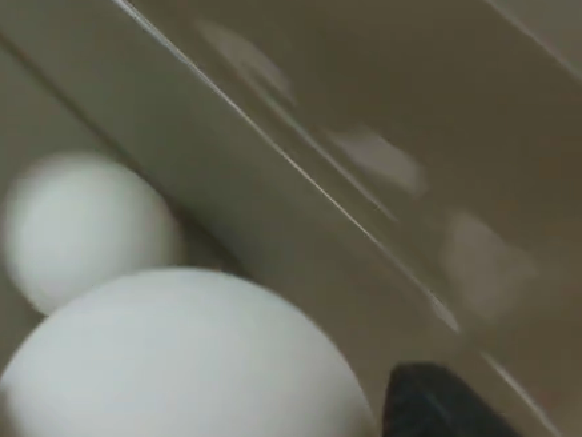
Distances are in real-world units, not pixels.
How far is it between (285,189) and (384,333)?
1.75 inches

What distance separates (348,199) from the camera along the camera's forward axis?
318 mm

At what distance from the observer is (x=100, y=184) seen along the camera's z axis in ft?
0.889

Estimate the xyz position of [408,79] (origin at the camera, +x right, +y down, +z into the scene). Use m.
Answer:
(0.027, -0.033, 0.290)

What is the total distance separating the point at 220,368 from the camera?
0.115 meters

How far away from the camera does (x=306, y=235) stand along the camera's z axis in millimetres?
313

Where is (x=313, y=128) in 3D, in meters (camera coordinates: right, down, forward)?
(0.006, -0.024, 0.324)

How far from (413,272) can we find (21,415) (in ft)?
0.677

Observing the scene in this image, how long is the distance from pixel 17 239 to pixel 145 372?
0.163 meters

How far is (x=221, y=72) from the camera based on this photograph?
1.070ft

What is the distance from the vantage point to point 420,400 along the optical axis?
11.0cm

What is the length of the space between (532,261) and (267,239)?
0.214 feet

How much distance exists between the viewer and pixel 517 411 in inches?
11.85

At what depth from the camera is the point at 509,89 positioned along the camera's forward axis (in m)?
0.269

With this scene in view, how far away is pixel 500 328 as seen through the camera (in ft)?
1.016

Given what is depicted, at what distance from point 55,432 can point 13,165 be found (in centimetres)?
20.9

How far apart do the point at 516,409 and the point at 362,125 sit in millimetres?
79

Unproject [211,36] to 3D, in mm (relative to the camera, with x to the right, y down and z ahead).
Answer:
(-21, -49, 324)
